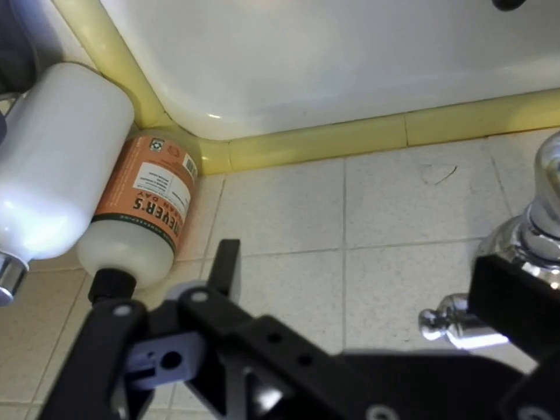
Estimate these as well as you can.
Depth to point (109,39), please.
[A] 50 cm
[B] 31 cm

B

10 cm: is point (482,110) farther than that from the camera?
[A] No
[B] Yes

B

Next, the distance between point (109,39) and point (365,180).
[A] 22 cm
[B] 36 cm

A

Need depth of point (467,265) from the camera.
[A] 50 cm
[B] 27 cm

B

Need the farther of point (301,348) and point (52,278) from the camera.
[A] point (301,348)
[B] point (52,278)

B

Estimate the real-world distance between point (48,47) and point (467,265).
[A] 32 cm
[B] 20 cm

A

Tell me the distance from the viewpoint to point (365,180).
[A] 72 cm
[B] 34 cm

B

